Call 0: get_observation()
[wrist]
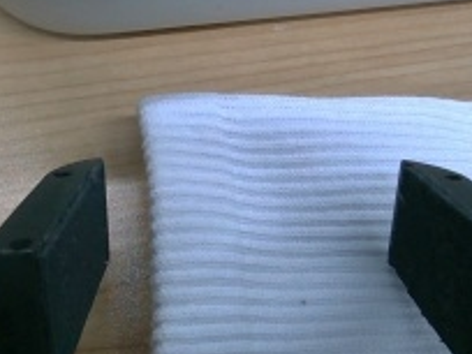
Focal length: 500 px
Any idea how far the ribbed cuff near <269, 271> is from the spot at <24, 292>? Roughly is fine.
0.09 m
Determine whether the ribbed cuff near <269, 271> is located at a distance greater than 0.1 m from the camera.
yep
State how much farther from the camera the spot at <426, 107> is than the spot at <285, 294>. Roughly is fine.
0.03 m
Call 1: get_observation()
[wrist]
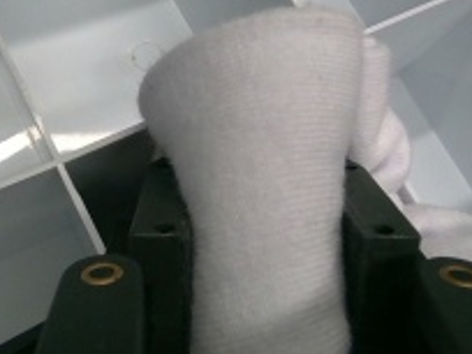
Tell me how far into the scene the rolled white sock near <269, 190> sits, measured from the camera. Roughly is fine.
0.09 m
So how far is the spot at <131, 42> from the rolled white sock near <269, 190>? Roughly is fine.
0.21 m
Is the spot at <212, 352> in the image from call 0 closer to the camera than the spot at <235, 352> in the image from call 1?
nope
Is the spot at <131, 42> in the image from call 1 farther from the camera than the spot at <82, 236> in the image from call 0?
yep
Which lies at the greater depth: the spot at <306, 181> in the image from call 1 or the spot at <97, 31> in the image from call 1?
the spot at <97, 31> in the image from call 1
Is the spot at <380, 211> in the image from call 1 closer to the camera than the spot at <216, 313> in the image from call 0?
yep
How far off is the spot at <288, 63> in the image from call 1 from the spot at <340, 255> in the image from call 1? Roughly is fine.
0.04 m
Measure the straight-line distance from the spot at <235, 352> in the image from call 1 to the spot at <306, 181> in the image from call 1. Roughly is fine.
0.03 m
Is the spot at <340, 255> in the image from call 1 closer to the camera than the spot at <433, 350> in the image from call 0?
yep
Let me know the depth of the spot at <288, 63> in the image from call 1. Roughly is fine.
0.09 m
